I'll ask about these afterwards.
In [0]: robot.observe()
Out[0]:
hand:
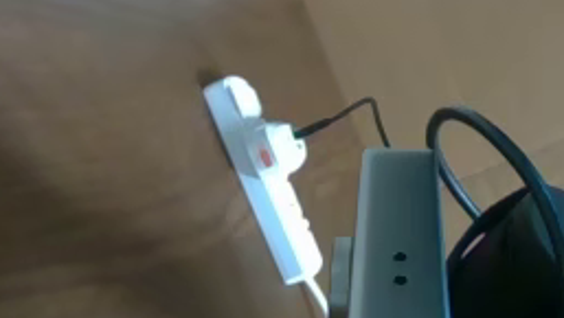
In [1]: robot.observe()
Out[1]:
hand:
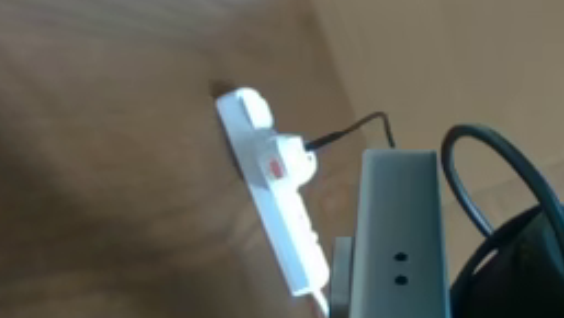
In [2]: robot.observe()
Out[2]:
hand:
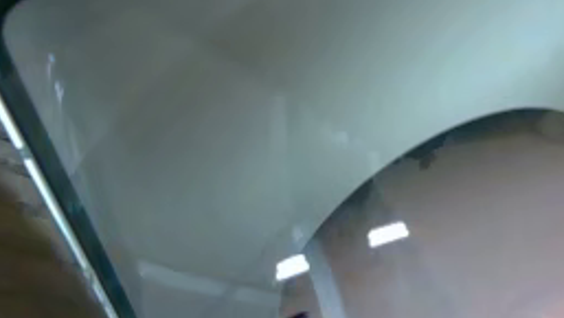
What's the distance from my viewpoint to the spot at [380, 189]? 75 mm
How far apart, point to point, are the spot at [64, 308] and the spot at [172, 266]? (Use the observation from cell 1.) 117 mm
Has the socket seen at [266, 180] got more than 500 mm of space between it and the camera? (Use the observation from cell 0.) Yes
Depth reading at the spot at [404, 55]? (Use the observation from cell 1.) 1068 mm
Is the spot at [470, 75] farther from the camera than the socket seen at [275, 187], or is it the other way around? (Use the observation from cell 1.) The spot at [470, 75]
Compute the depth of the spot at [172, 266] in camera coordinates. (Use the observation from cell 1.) 546 mm
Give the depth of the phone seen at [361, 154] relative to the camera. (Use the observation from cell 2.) 69 mm
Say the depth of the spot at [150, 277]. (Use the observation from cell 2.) 69 mm
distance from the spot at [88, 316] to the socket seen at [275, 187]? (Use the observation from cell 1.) 272 mm
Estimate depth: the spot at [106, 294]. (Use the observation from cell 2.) 67 mm
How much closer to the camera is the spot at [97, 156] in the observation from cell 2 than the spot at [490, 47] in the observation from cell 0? 946 mm
